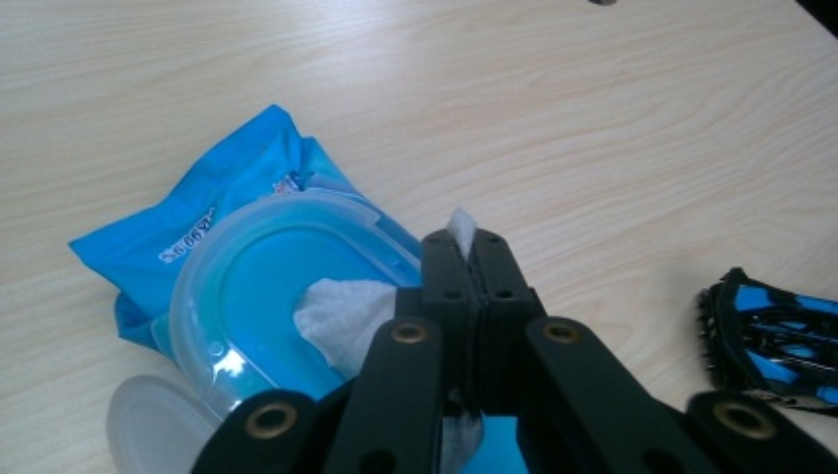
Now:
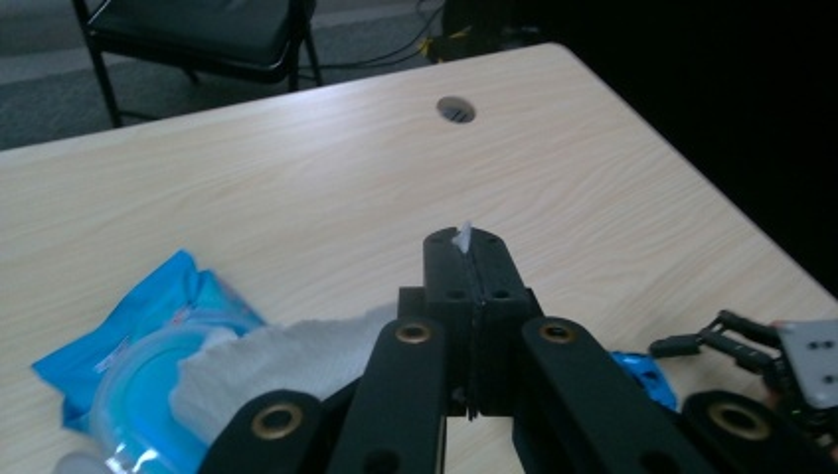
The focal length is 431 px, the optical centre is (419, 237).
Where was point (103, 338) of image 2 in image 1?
[170, 216]
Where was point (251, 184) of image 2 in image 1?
[348, 48]
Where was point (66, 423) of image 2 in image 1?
[123, 332]
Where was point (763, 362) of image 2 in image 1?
out of view
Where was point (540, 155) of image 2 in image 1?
[702, 52]
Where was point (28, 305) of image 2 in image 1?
[62, 171]
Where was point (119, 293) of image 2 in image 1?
[182, 167]
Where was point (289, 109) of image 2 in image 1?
out of view
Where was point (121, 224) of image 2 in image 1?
[181, 79]
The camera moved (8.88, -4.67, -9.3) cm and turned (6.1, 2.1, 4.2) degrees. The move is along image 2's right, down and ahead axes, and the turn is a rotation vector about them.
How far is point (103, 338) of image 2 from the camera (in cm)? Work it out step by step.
Same point in image 1: (170, 216)
Lens distortion: small
With the camera's turn undone = (170, 216) rotated by (-6.1, -2.1, -4.2) degrees = (149, 281)
Disparity in y = 281 − 338 = -57 px
Pixels from centre = 281 − 237 = 44 px
Depth = (focal length × move down − pixels from centre × move ahead) / disparity = (431 × (-4.67) − 44 × (-9.3)) / (-57) = (-2012.77 − (-409.2)) / (-57) = -1603.57 / (-57) = 28.1 cm
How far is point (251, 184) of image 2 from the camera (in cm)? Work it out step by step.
Same point in image 1: (348, 48)
Lens distortion: small
With the camera's turn undone = (348, 48) rotated by (-6.1, -2.1, -4.2) degrees = (323, 105)
Disparity in y = 105 − 184 = -79 px
Pixels from centre = 105 − 237 = -132 px
Depth = (focal length × move down − pixels from centre × move ahead) / disparity = (431 × (-4.67) − (-132) × (-9.3)) / (-79) = (-2012.77 − 1227.6) / (-79) = -3240.37 / (-79) = 41.0 cm
